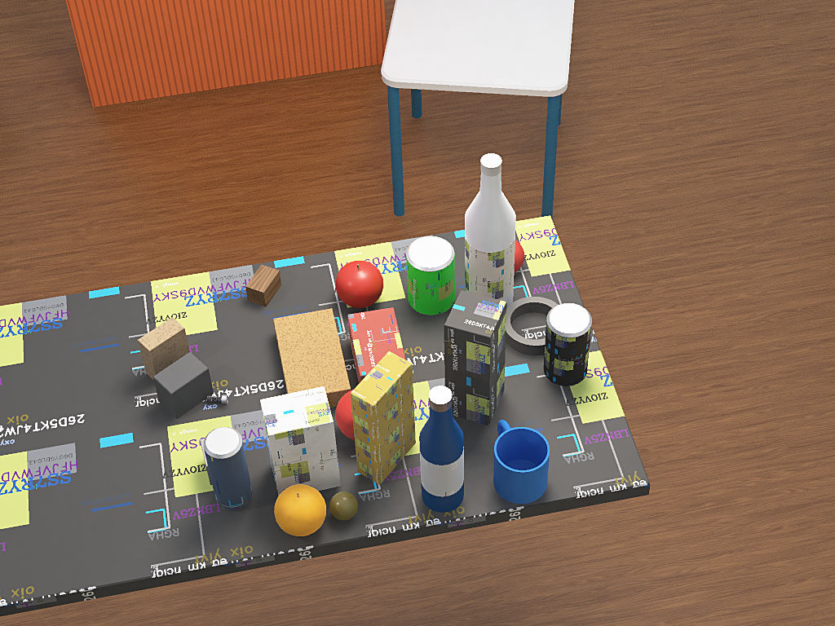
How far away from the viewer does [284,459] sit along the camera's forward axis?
201.2cm

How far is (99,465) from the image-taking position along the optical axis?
212.8 cm

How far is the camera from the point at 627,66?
414.3cm

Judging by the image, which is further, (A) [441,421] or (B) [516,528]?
(B) [516,528]

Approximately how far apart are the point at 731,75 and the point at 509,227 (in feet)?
7.066

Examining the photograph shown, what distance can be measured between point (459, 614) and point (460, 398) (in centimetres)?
101.2

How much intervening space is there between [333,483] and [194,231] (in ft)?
5.886

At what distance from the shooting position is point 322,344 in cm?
221.9

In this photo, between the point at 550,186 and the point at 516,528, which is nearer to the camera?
the point at 516,528

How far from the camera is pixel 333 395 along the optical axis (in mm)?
2165

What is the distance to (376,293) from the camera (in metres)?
2.278

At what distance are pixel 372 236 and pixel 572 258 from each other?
512 mm

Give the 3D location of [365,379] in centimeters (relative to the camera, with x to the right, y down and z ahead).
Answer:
(-7.0, 9.0, 198.2)

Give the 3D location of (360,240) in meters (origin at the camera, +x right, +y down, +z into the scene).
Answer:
(-0.146, -0.186, 3.723)

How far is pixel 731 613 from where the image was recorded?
3.001 metres

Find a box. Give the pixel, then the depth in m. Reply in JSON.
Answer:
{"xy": [302, 439], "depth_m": 1.989}

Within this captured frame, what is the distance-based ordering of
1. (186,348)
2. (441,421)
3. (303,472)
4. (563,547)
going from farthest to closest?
1. (563,547)
2. (186,348)
3. (303,472)
4. (441,421)

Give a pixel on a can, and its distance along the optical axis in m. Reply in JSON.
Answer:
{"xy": [227, 468], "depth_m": 1.989}

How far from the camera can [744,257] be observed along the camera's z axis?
365.0cm
